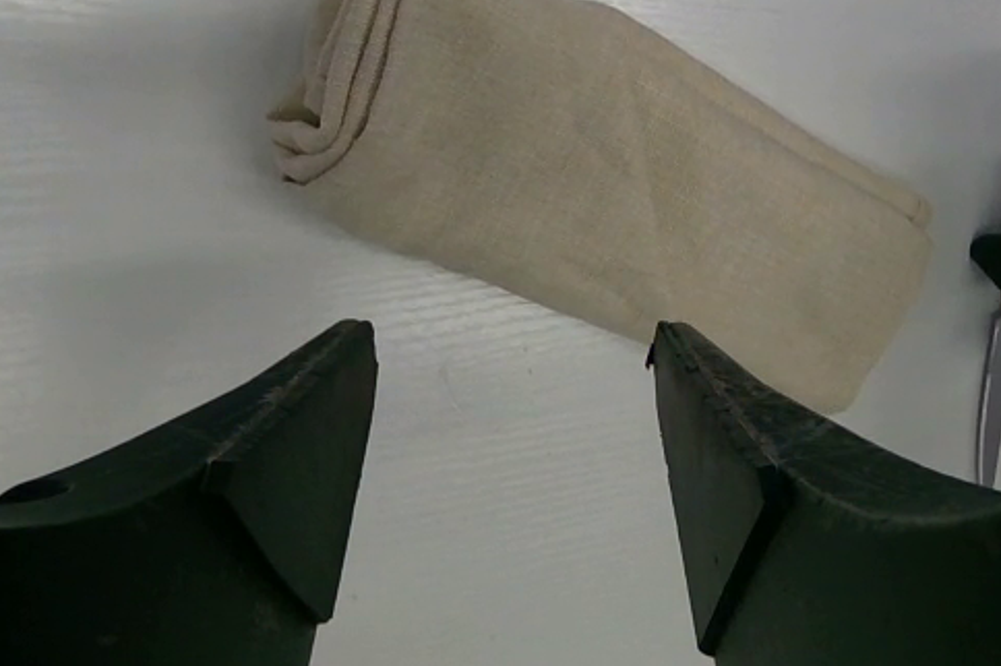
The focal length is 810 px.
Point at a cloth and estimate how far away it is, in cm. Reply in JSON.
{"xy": [487, 123], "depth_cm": 23.6}
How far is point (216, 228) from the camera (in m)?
0.228
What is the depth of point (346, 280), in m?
0.248
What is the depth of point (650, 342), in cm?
30.2
